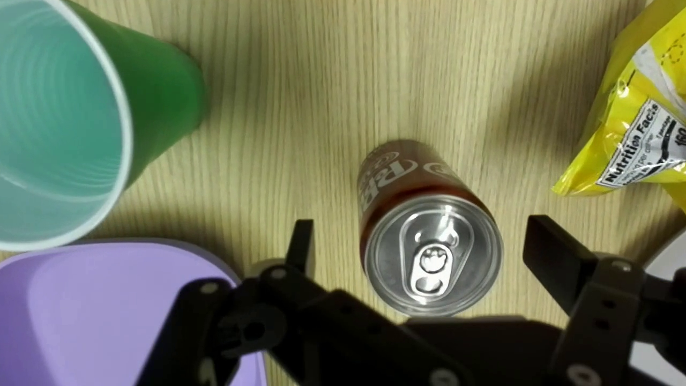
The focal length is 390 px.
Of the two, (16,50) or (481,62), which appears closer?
(16,50)

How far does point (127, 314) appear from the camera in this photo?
279 mm

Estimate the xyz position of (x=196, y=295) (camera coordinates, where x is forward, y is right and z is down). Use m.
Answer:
(0.105, -0.040, 0.027)

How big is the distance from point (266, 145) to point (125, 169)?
0.125 metres

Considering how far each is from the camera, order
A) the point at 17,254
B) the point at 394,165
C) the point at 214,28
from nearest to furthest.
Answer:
the point at 394,165 → the point at 214,28 → the point at 17,254

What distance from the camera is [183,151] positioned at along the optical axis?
0.245 m

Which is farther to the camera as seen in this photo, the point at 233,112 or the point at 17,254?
the point at 17,254

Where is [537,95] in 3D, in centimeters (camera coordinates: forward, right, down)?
(23.2, 11.3, -5.8)

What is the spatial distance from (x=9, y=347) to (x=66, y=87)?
0.214 meters

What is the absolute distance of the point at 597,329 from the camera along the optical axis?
0.086 metres

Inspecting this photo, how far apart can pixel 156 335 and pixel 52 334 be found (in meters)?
0.077

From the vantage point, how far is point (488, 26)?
22.1cm

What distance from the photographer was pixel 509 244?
26.1 cm

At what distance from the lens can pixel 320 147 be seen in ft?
0.797

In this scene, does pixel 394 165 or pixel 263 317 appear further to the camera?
pixel 394 165

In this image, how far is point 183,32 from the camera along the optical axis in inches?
8.83

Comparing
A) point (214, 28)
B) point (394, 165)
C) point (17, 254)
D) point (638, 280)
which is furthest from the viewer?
point (17, 254)

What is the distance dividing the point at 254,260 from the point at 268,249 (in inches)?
0.53

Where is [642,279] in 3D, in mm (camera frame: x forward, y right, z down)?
(112, 85, 25)

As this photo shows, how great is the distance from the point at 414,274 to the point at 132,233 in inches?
7.90

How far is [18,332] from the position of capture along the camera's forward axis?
0.929 ft

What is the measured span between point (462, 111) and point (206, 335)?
19.5 centimetres

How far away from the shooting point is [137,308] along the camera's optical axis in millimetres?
278
